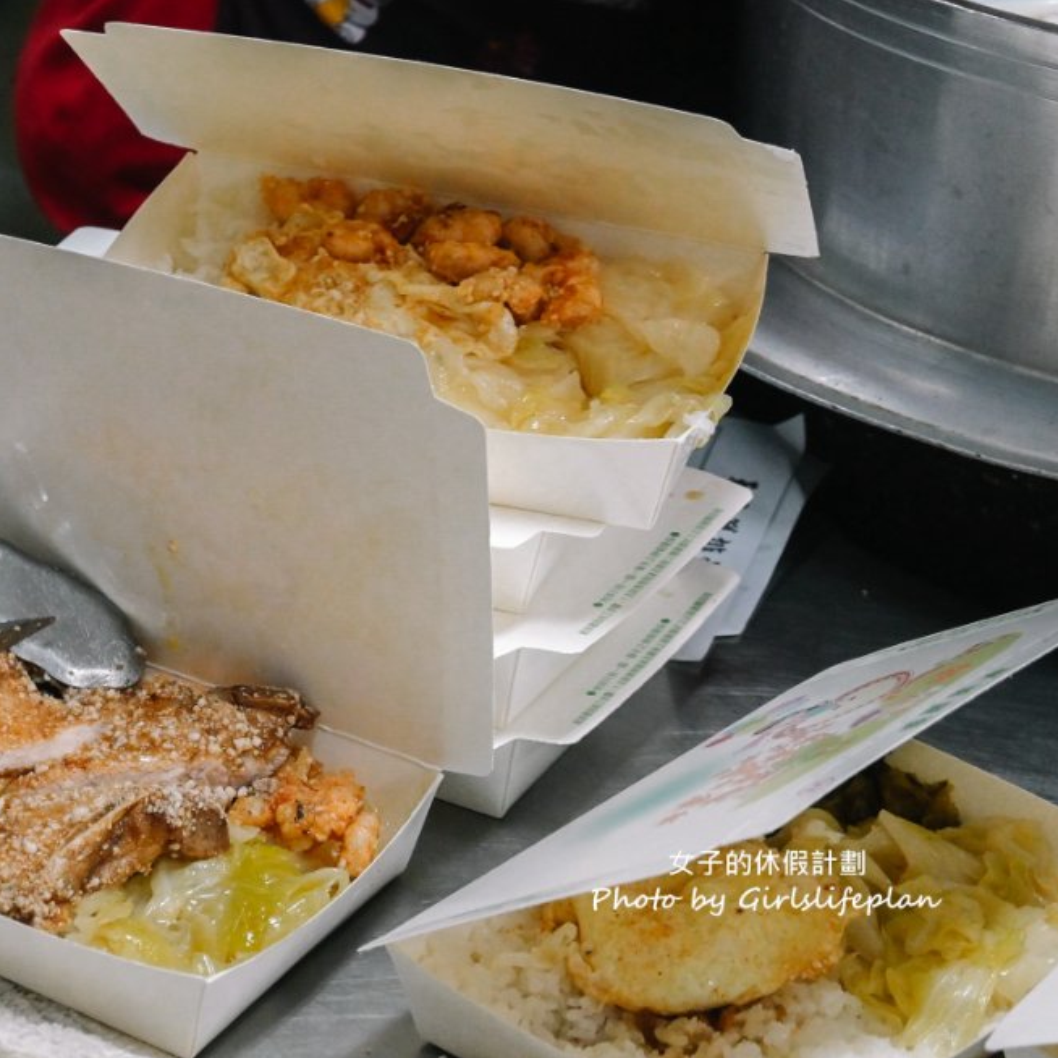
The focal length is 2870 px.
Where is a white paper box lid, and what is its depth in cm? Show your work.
Position in the image: (457, 135)
Edge pixels: (78, 54), (808, 204)
Apparent size = √((808 - 78)² + (204 - 54)²) = 745 px
True size ≈ 20.3 cm
Distance = focal length · true size / apparent size = 2870 · 20.3 / 745 = 78.2 cm
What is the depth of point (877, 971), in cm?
64.9
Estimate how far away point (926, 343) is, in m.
0.791
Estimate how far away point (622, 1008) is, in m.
0.641
